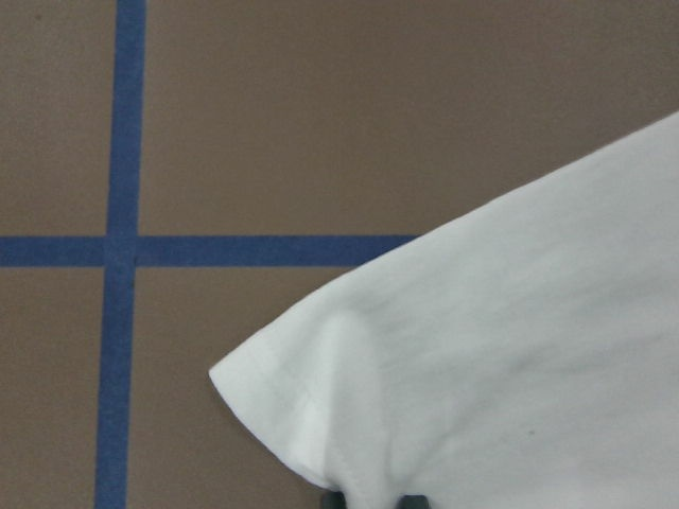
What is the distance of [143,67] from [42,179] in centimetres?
4.9

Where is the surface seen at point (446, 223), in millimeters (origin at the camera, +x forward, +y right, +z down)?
(155, 33, -11)

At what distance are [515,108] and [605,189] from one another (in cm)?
3.8

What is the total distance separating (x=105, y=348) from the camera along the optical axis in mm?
154

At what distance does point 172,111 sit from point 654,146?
0.15m

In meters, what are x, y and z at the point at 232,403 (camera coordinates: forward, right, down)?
(0.151, -0.033, 0.045)

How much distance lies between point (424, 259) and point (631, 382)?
0.07 m

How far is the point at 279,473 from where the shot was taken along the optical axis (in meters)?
0.15

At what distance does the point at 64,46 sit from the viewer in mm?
161

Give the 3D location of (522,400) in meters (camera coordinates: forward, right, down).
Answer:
(0.148, 0.055, 0.043)

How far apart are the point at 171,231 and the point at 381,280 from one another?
6.8 centimetres

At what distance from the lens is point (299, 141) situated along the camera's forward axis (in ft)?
0.52

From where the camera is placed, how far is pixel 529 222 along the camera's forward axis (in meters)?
0.15

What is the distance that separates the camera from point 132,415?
0.499ft

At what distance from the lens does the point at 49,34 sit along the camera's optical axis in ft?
0.53

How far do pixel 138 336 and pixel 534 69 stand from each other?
5.96 inches

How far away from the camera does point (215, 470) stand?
0.15 metres

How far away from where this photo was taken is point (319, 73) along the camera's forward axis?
15.9 cm
